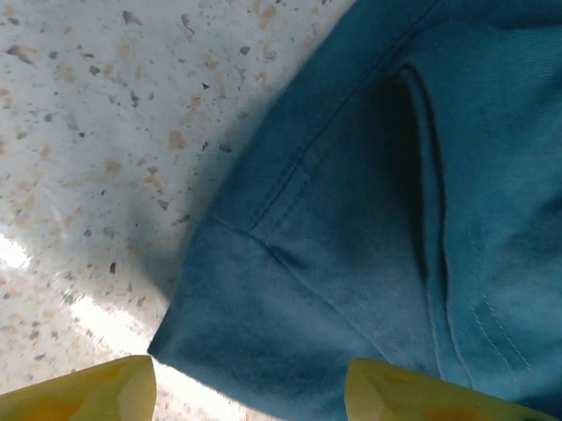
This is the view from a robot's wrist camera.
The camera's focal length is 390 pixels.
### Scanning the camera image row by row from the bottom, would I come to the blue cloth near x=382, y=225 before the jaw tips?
No.

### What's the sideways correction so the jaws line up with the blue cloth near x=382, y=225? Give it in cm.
Right 3.8 centimetres.

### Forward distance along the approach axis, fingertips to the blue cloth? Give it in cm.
3.5 centimetres.

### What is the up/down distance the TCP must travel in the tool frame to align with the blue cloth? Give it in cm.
Up 2.4 centimetres.

